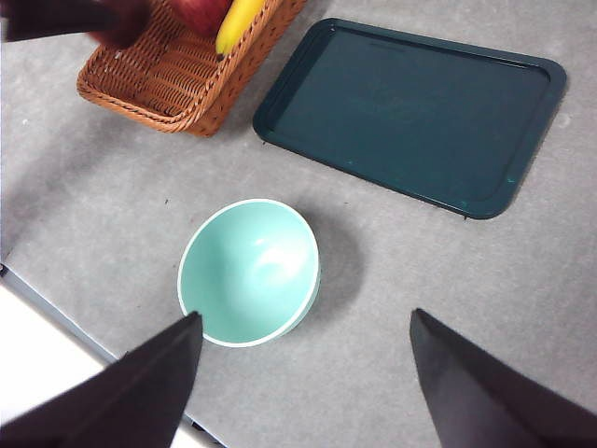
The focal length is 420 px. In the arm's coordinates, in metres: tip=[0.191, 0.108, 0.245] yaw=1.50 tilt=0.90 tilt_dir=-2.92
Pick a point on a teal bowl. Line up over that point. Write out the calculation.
Teal bowl: at (249, 265)
Going straight down, the gripper lands at: (407, 397)
Gap right in the picture ≈ -0.132 m
Gap up in the picture ≈ 0.115 m
Picture right, in the arm's axes = (cos(yaw), sin(yaw)) = (cos(1.50), sin(1.50)) = (0.071, 0.997)
Picture up, in the arm's axes = (-sin(yaw), cos(yaw)) = (-0.997, 0.071)
Move = gap right × picture right + gap up × picture up = -0.132 × (0.071, 0.997) + 0.115 × (-0.997, 0.071) = (-0.124, -0.123) m
Goal = tip + move = (0.191, 0.108) + (-0.124, -0.123) = (0.067, -0.015) m
Distance to move = √((-0.124)² + (-0.123)²) = 0.175 m
Lined up already (within 0.02 m)? 0.175 ≥ 0.02, so no
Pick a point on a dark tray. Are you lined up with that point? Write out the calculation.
Dark tray: at (436, 120)
Going straight down, the gripper lands at: (407, 397)
Gap right in the picture ≈ 0.052 m
Gap up in the picture ≈ 0.233 m
Picture right, in the arm's axes = (cos(yaw), sin(yaw)) = (cos(1.50), sin(1.50)) = (0.071, 0.997)
Picture up, in the arm's axes = (-sin(yaw), cos(yaw)) = (-0.997, 0.071)
Move = gap right × picture right + gap up × picture up = 0.052 × (0.071, 0.997) + 0.233 × (-0.997, 0.071) = (-0.229, 0.068) m
Goal = tip + move = (0.191, 0.108) + (-0.229, 0.068) = (-0.038, 0.176) m
Distance to move = √((-0.229)² + 0.068²) = 0.239 m
Lined up (within 0.02 m)? 0.239 ≥ 0.02, so no
